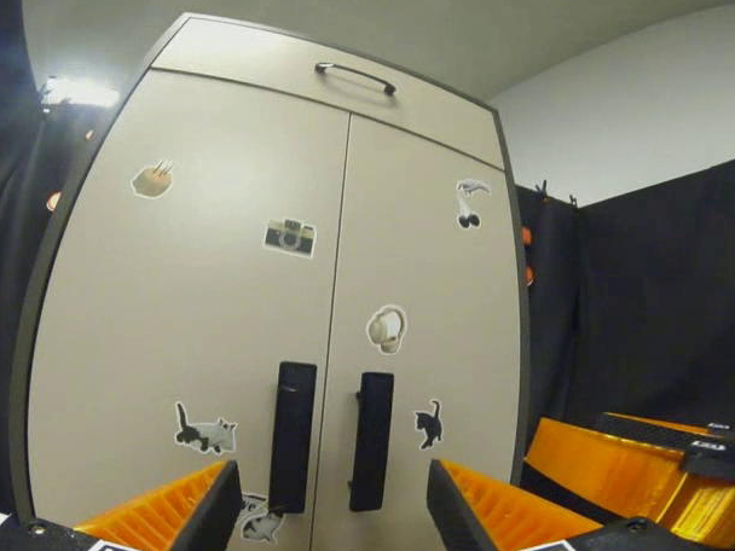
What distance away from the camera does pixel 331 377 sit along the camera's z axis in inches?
12.74

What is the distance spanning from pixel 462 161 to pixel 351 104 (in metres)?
0.165

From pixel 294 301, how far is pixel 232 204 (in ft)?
0.376

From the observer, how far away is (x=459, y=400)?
37.3 centimetres

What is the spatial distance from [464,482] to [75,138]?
1.128 m

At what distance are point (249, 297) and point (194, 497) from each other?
219 millimetres

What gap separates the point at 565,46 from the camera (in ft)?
4.584

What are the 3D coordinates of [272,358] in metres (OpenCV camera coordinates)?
(-0.078, 0.078, 0.306)

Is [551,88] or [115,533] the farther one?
[551,88]

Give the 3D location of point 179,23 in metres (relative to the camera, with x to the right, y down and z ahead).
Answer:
(-0.237, -0.386, 0.363)

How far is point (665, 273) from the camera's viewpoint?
922 mm

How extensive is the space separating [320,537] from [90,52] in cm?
222.5

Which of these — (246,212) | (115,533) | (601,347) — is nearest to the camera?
(115,533)

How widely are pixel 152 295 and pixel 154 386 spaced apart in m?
0.083

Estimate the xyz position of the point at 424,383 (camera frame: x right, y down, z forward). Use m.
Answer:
(0.058, 0.119, 0.362)

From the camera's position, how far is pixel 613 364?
989mm

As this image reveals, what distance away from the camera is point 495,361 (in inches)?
16.01

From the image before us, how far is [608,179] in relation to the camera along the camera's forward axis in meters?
1.279

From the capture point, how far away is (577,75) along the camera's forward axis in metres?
1.450

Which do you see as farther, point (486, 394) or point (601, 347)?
point (601, 347)

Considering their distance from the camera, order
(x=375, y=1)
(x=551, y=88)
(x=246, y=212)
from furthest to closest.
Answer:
1. (x=551, y=88)
2. (x=375, y=1)
3. (x=246, y=212)

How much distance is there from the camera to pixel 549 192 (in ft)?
4.982

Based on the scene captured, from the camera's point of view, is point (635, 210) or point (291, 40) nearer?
point (291, 40)
